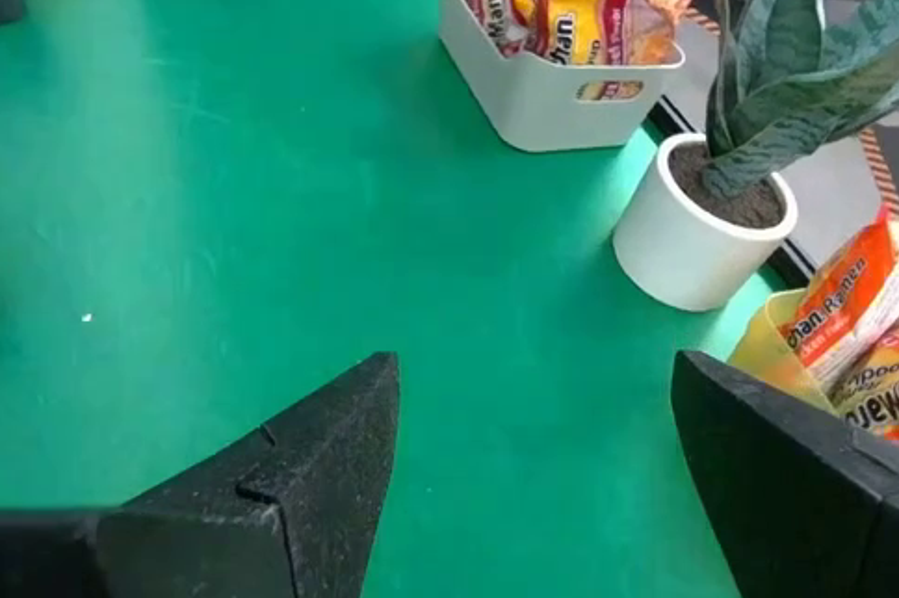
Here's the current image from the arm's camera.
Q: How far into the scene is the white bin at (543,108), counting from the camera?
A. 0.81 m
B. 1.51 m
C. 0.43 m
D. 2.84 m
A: C
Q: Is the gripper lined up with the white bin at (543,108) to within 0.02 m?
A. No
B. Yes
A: A
